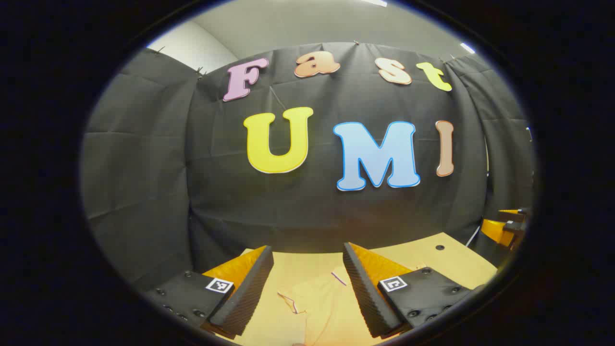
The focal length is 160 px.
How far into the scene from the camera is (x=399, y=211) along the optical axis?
65.4cm

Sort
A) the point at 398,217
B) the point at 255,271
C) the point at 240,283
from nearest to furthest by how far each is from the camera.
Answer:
the point at 240,283 < the point at 255,271 < the point at 398,217

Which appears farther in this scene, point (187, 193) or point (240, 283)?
point (187, 193)

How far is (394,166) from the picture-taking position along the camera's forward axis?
64.1cm

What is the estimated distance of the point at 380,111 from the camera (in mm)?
690

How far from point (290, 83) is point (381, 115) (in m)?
0.615

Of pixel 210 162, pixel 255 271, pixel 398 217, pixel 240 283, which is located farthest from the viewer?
pixel 210 162

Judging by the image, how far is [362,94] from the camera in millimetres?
715

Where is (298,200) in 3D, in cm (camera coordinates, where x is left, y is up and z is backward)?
(4.2, -12.9, -71.3)

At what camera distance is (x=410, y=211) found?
64.6 cm

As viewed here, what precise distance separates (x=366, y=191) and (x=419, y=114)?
23.82 inches

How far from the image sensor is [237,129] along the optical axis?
0.821 metres

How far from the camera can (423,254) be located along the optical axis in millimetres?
493

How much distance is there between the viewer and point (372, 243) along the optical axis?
2.220 feet

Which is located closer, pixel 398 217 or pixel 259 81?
pixel 398 217

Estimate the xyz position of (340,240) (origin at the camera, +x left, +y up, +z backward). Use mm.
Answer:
(-165, -363, -689)

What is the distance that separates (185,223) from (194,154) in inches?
21.13

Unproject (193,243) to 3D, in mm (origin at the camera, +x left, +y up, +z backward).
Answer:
(784, -530, -750)

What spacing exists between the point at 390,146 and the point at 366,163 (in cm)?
15.9

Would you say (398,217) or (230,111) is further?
(230,111)

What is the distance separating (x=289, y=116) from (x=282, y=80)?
0.410 meters

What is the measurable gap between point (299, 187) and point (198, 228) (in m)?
0.777

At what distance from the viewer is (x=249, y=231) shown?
0.739m
